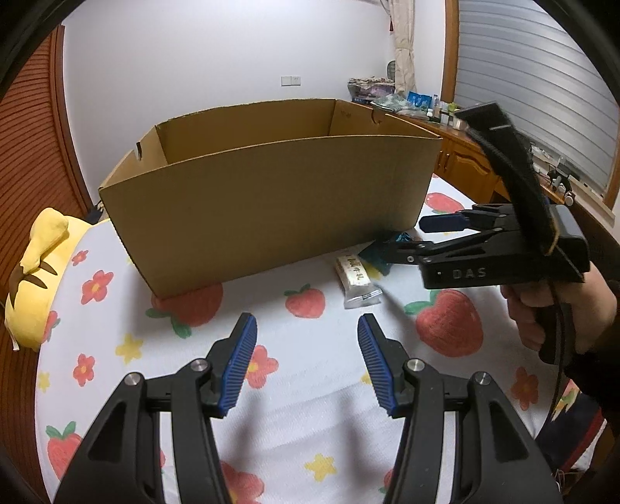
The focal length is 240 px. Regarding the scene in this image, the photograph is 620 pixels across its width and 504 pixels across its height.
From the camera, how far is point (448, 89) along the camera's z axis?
4.158 feet

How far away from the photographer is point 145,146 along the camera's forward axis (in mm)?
209

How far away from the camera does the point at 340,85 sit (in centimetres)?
174.7

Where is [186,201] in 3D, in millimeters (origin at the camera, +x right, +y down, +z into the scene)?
(-82, -38, 143)

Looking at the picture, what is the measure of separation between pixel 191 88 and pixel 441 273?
2.028 metres

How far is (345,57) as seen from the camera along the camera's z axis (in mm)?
1557

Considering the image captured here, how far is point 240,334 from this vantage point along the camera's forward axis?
96 millimetres

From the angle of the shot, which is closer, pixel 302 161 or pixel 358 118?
pixel 302 161

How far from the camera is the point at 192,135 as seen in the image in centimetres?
29.5

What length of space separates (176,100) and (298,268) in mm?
1939

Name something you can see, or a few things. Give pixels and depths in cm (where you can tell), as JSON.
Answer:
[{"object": "white snack bar", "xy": [359, 277], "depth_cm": 20.2}, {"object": "yellow plush", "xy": [39, 279]}]

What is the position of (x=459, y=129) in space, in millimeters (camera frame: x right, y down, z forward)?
(1063, -899, 1241)

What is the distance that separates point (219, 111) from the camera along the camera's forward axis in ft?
0.954

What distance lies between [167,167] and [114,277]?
18.3cm

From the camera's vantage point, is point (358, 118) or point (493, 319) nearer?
point (493, 319)

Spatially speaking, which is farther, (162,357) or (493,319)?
(493,319)

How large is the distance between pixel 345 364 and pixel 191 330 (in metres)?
0.127

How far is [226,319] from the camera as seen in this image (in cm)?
18.6
